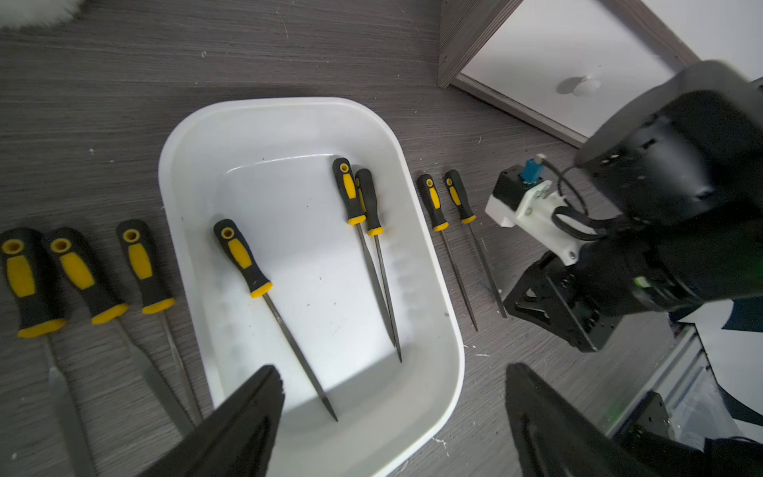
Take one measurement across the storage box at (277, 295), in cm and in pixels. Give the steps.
Actual size ≈ 16.4 cm
Edge pixels: (191, 317), (437, 256)
Size in pixels = √((437 − 191)² + (317 − 256)²) = 253 px
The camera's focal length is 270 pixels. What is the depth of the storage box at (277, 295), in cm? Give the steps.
Depth = focal length × actual size ÷ size in pixels = 270 × 16.4 ÷ 253 = 17.5 cm
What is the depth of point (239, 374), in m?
0.187
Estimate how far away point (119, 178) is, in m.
0.192
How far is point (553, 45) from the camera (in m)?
0.296
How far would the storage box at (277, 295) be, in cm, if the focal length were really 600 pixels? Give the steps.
Depth = focal length × actual size ÷ size in pixels = 600 × 16.4 ÷ 253 = 38.9 cm
